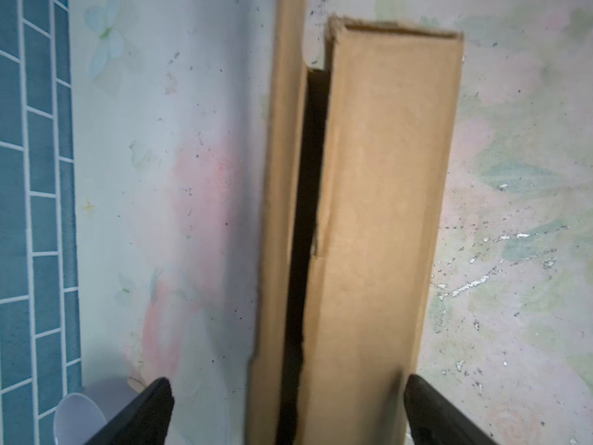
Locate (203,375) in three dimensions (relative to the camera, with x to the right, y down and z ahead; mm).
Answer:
(-127, 193, 319)

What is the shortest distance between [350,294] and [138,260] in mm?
376

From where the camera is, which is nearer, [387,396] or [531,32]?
[387,396]

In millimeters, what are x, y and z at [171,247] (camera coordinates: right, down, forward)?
(-178, 34, 344)

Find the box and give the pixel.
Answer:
(383, 230)

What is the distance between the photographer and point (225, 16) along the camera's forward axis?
12.82 inches

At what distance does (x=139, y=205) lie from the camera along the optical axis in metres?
0.367

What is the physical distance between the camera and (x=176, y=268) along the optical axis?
0.340 metres

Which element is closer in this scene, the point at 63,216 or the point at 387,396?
the point at 387,396

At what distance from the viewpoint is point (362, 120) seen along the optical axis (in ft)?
0.303

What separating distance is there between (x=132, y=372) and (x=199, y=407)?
13.3 cm

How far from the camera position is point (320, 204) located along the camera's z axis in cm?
9.3

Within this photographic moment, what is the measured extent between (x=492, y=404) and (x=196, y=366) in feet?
1.082

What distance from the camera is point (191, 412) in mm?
323

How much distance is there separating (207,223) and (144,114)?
0.616ft

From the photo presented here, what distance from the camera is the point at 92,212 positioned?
401 millimetres

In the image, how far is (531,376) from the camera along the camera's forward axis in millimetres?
210

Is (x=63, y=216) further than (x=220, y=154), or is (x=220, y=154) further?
(x=63, y=216)
